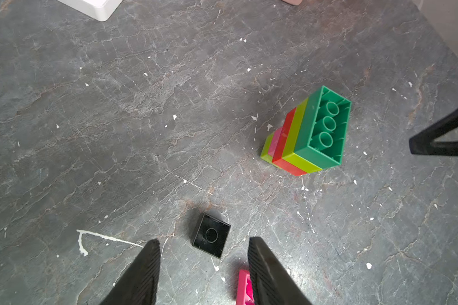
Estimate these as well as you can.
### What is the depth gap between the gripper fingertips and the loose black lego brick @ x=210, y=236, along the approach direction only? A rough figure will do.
7 cm.

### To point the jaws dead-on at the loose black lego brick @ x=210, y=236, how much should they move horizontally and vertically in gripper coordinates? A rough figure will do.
Right 1 cm / down 8 cm.

